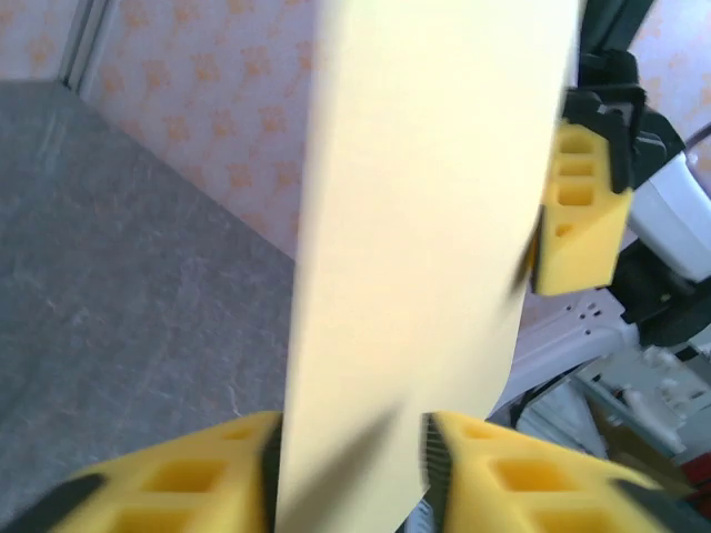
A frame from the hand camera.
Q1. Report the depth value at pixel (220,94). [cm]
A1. About 75.2 cm

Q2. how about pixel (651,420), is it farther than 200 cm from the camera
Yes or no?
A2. No

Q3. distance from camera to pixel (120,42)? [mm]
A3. About 752 mm

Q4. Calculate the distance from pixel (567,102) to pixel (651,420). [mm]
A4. About 1351 mm

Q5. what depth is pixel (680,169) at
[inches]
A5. About 12.2 in

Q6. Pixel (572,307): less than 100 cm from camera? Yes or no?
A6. Yes

